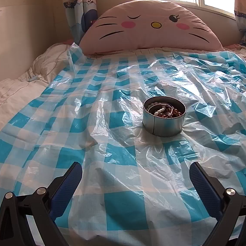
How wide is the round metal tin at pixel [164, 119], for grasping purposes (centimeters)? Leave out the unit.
8.8
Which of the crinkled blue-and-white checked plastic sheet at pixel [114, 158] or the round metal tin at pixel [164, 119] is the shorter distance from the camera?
crinkled blue-and-white checked plastic sheet
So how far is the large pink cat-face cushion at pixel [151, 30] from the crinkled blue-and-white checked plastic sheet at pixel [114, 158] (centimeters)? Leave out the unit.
91.0
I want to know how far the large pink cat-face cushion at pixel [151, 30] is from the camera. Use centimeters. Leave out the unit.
75.4
